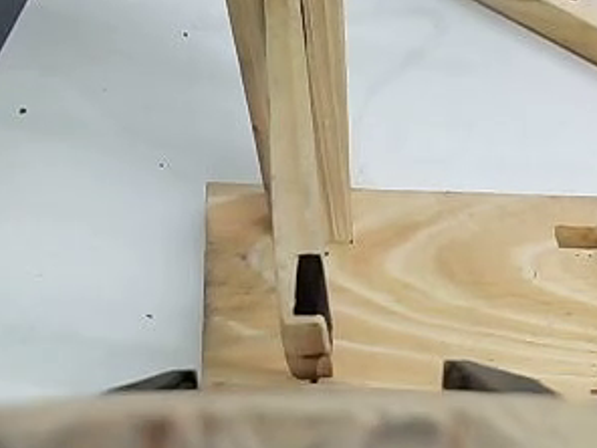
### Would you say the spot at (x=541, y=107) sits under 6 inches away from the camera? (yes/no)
no

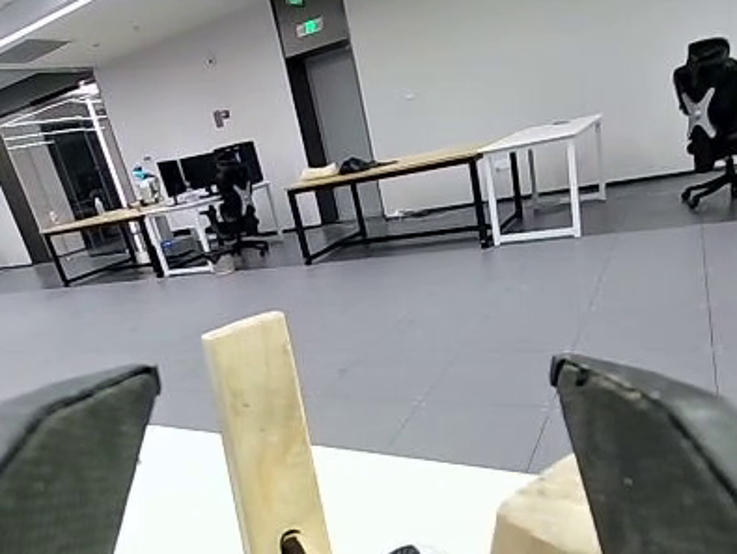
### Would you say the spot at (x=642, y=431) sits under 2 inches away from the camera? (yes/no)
no

